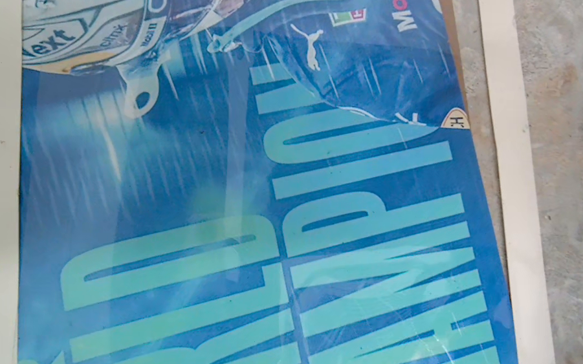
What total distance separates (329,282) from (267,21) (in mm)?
136

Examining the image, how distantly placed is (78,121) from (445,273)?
20.6 cm

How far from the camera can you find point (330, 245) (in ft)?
0.76

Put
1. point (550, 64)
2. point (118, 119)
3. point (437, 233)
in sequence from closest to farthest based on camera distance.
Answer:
point (118, 119)
point (437, 233)
point (550, 64)

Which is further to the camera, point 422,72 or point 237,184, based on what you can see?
point 422,72

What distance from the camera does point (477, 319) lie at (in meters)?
0.24

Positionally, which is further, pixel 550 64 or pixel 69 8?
pixel 550 64

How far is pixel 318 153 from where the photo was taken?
23.5 centimetres

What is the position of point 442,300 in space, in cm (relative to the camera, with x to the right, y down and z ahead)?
(8.3, 6.1, 23.9)

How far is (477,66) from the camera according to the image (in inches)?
10.18

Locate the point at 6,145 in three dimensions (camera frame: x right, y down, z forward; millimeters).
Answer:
(-134, -17, 207)

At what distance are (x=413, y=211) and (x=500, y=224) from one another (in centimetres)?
5.6

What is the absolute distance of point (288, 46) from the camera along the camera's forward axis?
0.24 m

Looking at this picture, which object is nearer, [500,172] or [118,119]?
[118,119]

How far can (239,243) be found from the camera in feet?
0.73

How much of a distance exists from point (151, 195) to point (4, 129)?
7.3cm

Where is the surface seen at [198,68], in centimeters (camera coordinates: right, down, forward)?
(-4.9, -5.6, 22.6)

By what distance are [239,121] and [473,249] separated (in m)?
0.15

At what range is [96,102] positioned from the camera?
0.22 meters

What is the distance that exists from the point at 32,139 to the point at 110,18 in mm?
68

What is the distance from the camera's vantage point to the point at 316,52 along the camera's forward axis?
23.9cm

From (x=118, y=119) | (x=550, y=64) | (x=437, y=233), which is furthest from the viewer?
(x=550, y=64)

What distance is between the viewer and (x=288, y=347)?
223 millimetres
